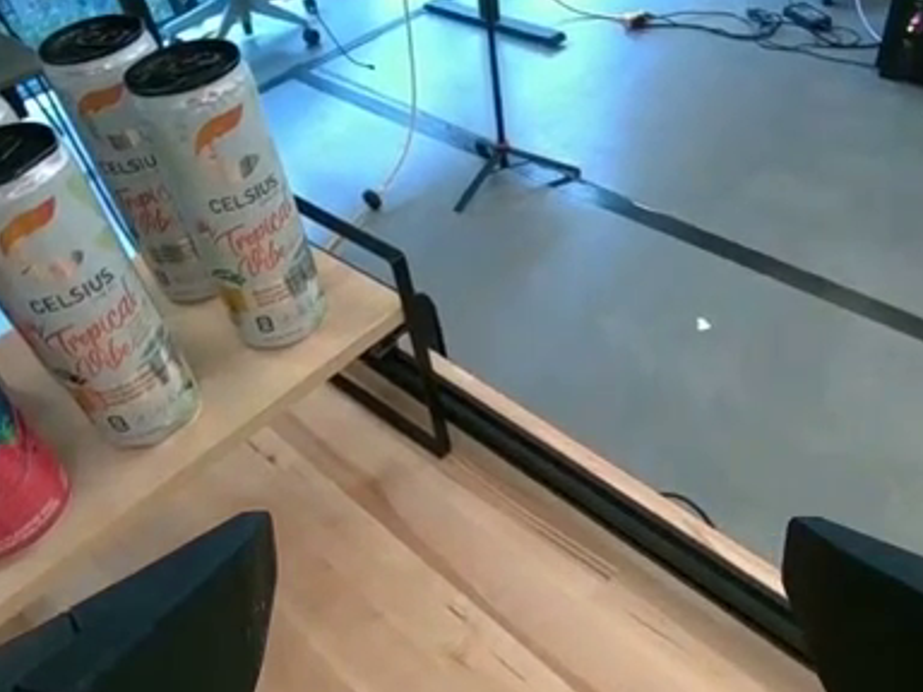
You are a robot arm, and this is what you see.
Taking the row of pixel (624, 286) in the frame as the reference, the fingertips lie below it.
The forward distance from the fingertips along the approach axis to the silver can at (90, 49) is 0.329 metres.
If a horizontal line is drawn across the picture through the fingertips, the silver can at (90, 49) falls above it.
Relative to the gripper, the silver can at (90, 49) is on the left.
